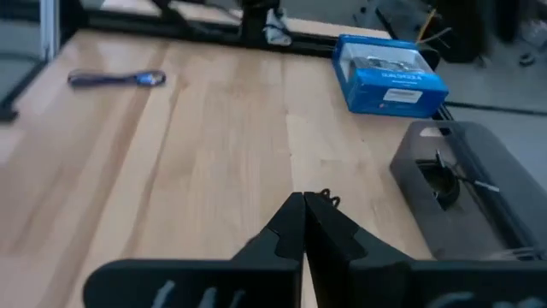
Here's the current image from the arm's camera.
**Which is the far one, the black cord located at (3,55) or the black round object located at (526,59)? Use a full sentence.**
Comparing the black round object located at (526,59) and the black cord located at (3,55), the more distant object is the black round object.

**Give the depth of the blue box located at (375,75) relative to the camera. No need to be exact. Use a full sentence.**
The range from the camera to the blue box located at (375,75) is 491 mm.

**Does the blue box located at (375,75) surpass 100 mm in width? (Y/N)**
Y

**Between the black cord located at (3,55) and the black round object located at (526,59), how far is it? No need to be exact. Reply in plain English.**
Straight-line distance, the black round object located at (526,59) to the black cord located at (3,55): 4132 mm.

